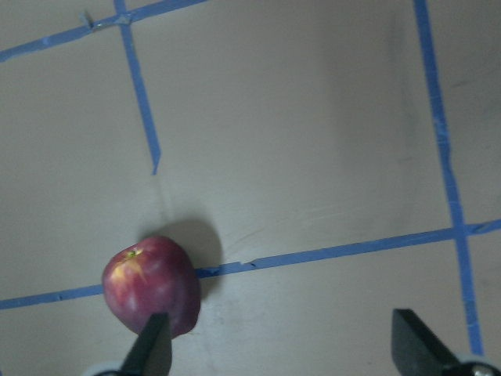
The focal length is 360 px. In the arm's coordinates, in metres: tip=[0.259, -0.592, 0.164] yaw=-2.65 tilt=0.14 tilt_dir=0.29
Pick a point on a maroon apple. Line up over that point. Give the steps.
Maroon apple: at (153, 286)
Where the gripper would land: (292, 237)
Error right in the picture ≈ -0.108 m
Error up in the picture ≈ -0.027 m
Picture right, in the arm's axes = (cos(yaw), sin(yaw)) = (cos(-2.65), sin(-2.65)) = (-0.882, -0.472)
Picture up, in the arm's axes = (-sin(yaw), cos(yaw)) = (0.472, -0.882)
Move = error right × picture right + error up × picture up = -0.108 × (-0.882, -0.472) + (-0.027) × (0.472, -0.882) = (0.083, 0.075) m
Target = tip + move = (0.259, -0.592) + (0.083, 0.075) = (0.342, -0.517) m
Distance to move = √(0.083² + 0.075²) = 0.112 m
Lined up before the move (within 0.02 m)? 0.112 ≥ 0.02, so no
